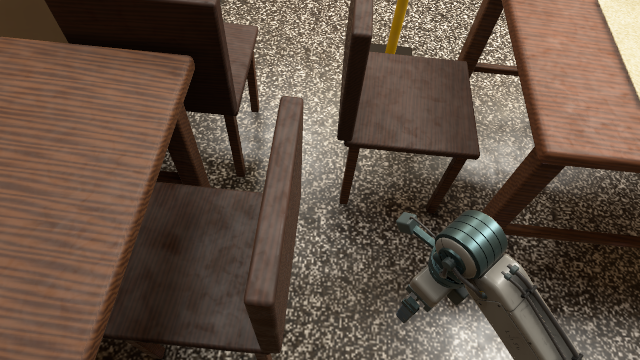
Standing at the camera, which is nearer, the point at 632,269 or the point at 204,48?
the point at 204,48

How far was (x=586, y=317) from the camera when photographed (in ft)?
5.084

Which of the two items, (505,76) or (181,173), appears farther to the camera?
(505,76)

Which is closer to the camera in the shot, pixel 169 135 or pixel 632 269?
pixel 169 135

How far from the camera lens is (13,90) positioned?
1.018m

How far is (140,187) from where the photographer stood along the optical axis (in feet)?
2.944

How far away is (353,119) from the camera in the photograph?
125.4 centimetres

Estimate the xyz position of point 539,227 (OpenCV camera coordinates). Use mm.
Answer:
(760, 165, 1467)

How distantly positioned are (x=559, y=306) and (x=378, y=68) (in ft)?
3.618

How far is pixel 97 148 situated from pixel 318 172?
100.6 centimetres

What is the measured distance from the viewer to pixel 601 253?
1.689 meters

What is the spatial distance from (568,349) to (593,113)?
0.741m

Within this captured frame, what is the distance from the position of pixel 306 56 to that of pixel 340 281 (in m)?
1.202

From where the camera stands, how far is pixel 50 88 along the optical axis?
102.7 centimetres

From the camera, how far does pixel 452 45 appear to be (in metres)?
2.300

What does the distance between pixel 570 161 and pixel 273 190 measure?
0.714 meters

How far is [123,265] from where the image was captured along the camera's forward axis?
2.716ft

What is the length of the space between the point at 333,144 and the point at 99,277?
1.257m

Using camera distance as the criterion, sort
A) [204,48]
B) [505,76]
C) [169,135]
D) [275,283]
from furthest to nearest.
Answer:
1. [505,76]
2. [204,48]
3. [169,135]
4. [275,283]

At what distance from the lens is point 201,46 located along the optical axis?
113.9cm

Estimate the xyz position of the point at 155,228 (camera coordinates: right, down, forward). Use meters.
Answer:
(-0.451, 0.133, 1.161)

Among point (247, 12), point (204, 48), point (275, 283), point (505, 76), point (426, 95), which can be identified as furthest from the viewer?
point (247, 12)

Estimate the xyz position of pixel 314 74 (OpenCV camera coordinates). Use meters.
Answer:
(-0.028, -0.531, 2.130)
